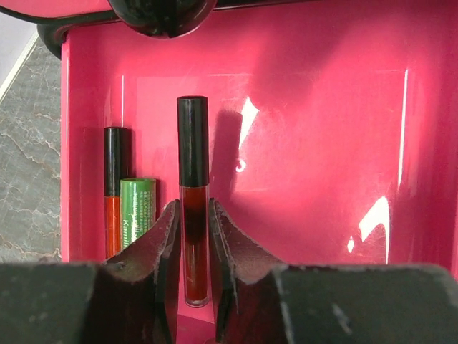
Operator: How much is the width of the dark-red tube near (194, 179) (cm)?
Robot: 1.2 cm.
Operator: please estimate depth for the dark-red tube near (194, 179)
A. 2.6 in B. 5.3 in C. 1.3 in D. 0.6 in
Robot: B
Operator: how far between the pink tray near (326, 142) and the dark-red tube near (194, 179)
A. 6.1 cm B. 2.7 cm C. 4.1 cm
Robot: A
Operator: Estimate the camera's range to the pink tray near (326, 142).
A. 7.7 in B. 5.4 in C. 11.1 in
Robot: B
